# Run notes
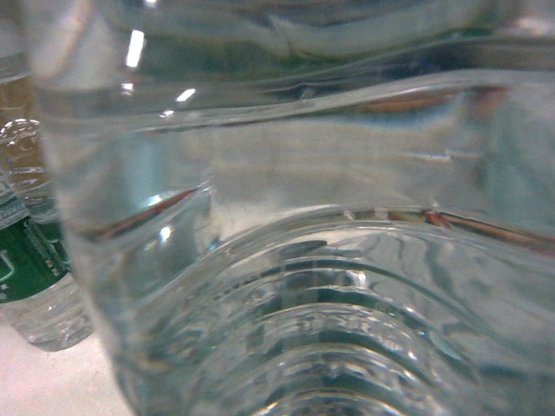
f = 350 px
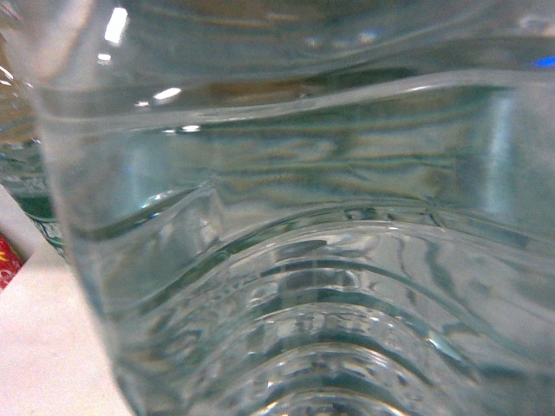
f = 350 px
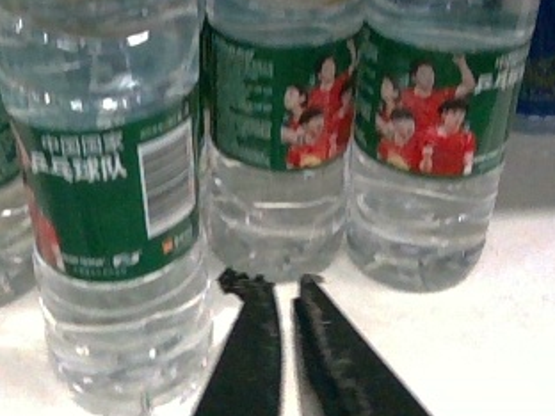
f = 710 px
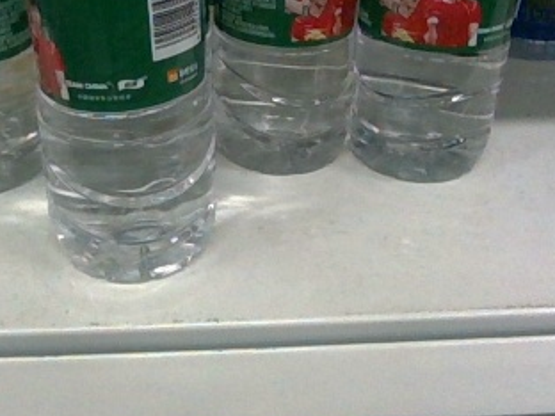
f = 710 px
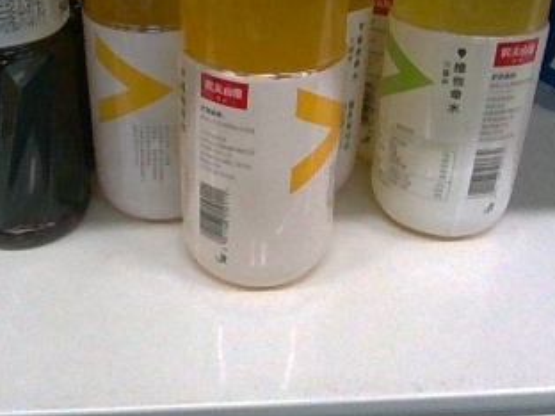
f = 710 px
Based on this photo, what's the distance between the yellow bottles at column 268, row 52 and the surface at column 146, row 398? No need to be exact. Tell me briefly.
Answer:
Just about 5 inches.
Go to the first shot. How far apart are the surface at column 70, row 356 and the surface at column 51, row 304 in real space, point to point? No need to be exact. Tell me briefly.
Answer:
About 2 inches, straight-line.
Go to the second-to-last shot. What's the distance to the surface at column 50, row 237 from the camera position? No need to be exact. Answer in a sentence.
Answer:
The depth is 11 inches.
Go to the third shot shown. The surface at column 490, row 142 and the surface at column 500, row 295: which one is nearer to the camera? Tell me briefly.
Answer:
The surface at column 490, row 142, it seems.
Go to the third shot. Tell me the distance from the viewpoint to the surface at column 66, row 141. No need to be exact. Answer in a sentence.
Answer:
I'd estimate 7 inches.
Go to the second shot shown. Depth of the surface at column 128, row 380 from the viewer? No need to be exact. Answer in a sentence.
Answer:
It's roughly 8 inches from the lens.
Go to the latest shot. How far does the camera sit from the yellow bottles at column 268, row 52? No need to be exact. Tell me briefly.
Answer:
Roughly 10 inches from the viewpoint.
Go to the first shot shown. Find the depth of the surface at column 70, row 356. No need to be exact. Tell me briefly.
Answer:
11 inches or so.
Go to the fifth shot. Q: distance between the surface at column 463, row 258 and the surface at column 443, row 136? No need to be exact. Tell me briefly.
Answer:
Roughly 2 inches.
